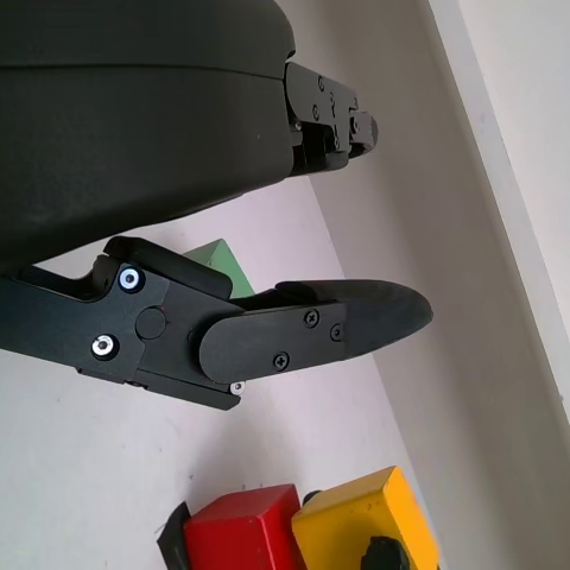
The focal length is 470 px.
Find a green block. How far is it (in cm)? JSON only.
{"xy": [215, 254], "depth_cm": 22.8}
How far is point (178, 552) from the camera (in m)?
0.215
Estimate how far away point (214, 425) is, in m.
0.265
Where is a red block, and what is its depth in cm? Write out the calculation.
Location: (242, 533)
Edges: (185, 535), (290, 527)
Size in pixels = sqrt((290 - 185)**2 + (535 - 527)**2) = 105 px
True size ~ 4.9 cm
Depth = focal length * true size / size in pixels = 470 * 4.9 / 105 = 21.9 cm
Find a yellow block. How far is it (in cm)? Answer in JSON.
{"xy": [323, 531], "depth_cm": 20.3}
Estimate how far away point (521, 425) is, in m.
0.566
